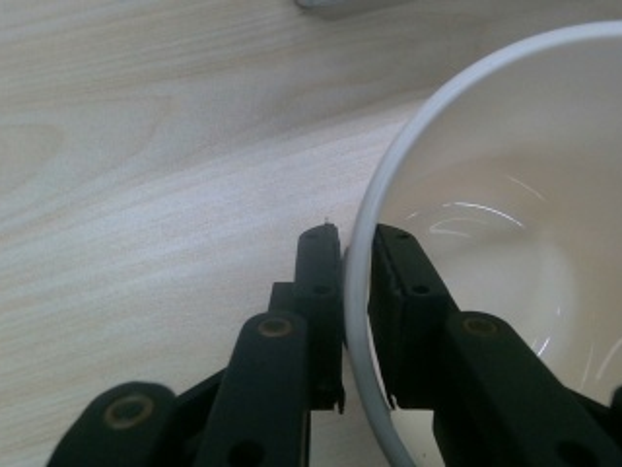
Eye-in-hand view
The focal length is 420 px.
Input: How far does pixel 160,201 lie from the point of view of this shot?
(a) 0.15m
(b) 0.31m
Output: a
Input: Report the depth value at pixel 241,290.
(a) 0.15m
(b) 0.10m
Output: a
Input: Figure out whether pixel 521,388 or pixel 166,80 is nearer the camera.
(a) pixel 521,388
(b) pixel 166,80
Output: a
